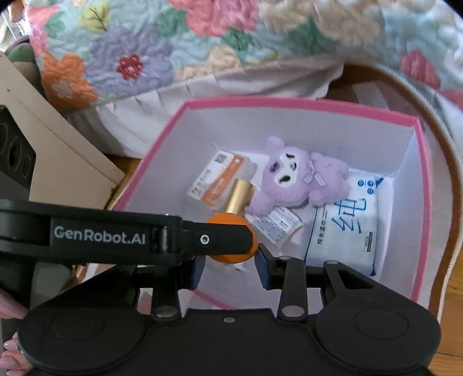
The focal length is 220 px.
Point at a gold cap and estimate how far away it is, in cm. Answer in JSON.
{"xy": [240, 196], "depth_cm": 24.4}
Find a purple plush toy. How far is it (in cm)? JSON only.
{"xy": [295, 176], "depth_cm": 21.7}
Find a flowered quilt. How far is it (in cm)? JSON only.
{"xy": [98, 51], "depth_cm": 22.7}
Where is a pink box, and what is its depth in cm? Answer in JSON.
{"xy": [383, 143], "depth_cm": 17.5}
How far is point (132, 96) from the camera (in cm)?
30.7
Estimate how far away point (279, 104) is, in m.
0.205
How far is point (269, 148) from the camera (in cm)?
25.8
